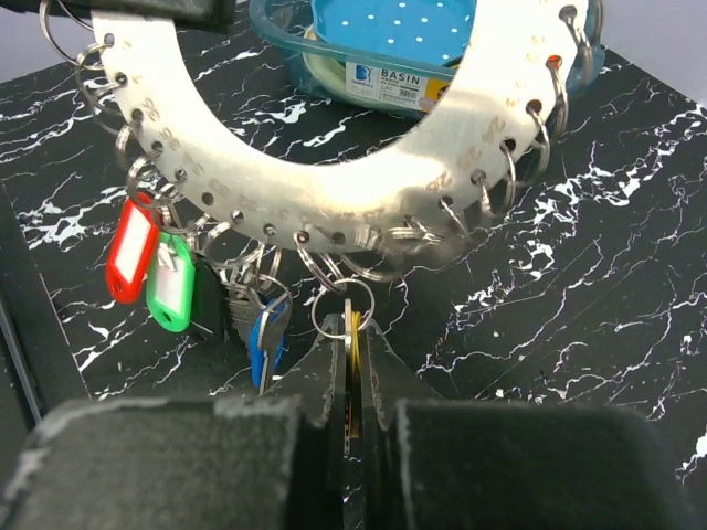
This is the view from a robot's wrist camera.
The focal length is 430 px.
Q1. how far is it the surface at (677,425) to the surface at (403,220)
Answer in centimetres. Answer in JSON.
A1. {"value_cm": 10}

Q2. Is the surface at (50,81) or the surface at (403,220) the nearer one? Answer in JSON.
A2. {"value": "surface at (403,220)"}

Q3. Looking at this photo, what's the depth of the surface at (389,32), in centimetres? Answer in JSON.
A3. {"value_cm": 50}

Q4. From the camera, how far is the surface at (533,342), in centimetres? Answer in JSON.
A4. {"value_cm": 35}

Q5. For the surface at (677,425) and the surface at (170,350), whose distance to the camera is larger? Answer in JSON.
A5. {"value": "surface at (170,350)"}

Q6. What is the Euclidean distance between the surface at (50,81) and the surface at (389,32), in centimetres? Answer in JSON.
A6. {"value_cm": 40}

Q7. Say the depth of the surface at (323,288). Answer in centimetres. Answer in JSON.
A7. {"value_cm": 37}

